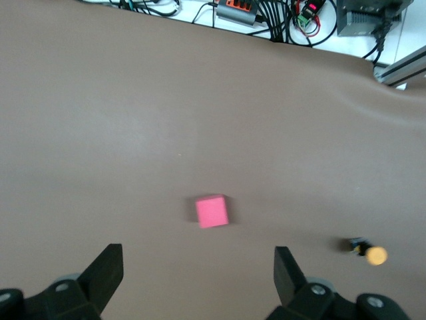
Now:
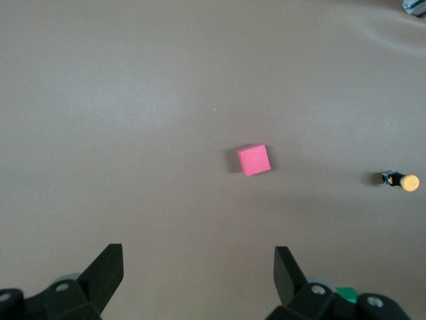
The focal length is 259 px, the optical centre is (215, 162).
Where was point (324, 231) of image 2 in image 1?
hidden
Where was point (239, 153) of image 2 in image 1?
[197, 202]
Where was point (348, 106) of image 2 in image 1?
[317, 165]
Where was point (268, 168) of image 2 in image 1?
[225, 222]
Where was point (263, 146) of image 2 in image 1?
[222, 198]
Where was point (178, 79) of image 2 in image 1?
[147, 121]
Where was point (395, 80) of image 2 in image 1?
[367, 144]
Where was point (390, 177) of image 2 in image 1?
[358, 245]
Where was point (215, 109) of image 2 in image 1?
[180, 155]
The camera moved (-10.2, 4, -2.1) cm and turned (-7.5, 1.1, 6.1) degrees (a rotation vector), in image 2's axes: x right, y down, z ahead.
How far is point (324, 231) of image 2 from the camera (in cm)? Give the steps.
Same point in image 1: hidden, so can't triangulate
Depth by eye ≈ 67.4 cm
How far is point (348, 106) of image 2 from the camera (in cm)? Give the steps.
Same point in image 1: (317, 165)
Lens distortion: small
With the camera's turn undone = (317, 165) rotated by (7.5, -1.1, -6.1) degrees = (310, 120)
Parallax in x = 310 - 348 = -38 px
Pixels from centre = 310 - 215 = 95 px
Depth = (focal length · move right - pixels from centre · move ahead) / parallax = (259 · (-10.2) - 95 · (-2.1)) / (-38) = (-2641.8 - (-199.5)) / (-38) = -2442.3 / (-38) = 64.3 cm
